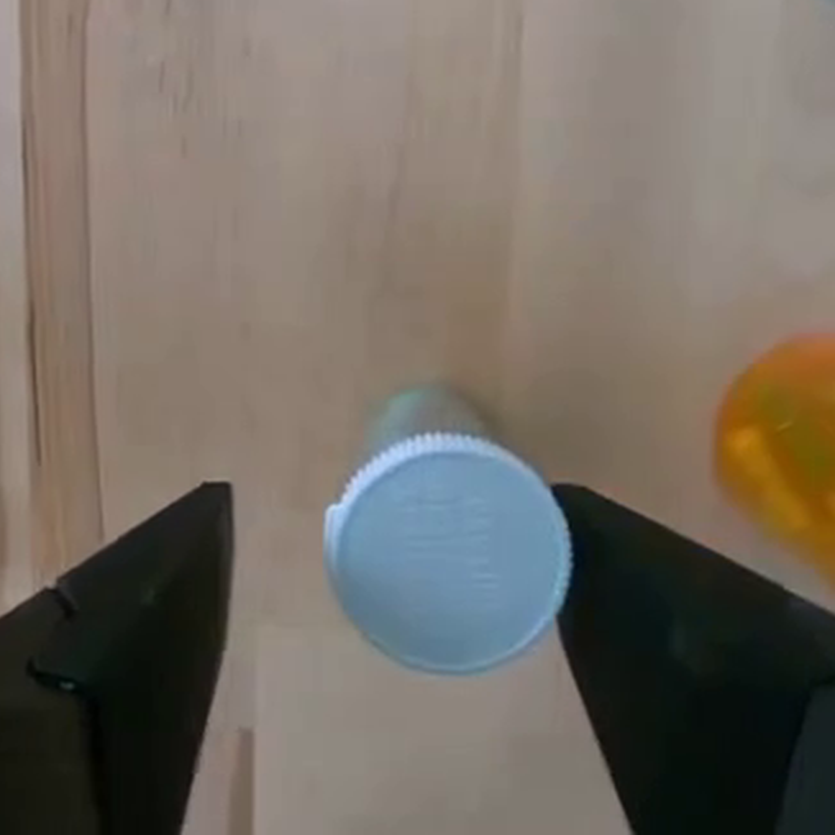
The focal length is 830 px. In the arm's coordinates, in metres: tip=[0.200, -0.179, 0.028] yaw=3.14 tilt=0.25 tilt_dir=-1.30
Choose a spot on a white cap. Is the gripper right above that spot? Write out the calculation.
White cap: at (446, 554)
Spot straight below the gripper: (404, 525)
Offset right in the picture ≈ 0.004 m
Offset up in the picture ≈ 0.005 m (as if seen from straight overhead; perspective puts the point's pixel below the landing spot)
Picture right, in the arm's axes = (cos(yaw), sin(yaw)) = (cos(3.14), sin(3.14)) = (-1.000, 0.002)
Picture up, in the arm's axes = (-sin(yaw), cos(yaw)) = (-0.002, -1.000)
Move = offset right × picture right + offset up × picture up = 0.004 × (-1.000, 0.002) + 0.005 × (-0.002, -1.000) = (-0.004, -0.005) m
Target = tip + move = (0.200, -0.179) + (-0.004, -0.005) = (0.196, -0.184) m
Distance to move = √((-0.004)² + (-0.005)²) = 0.006 m
Lined up (within 0.02 m)? 0.006 < 0.02, so yes
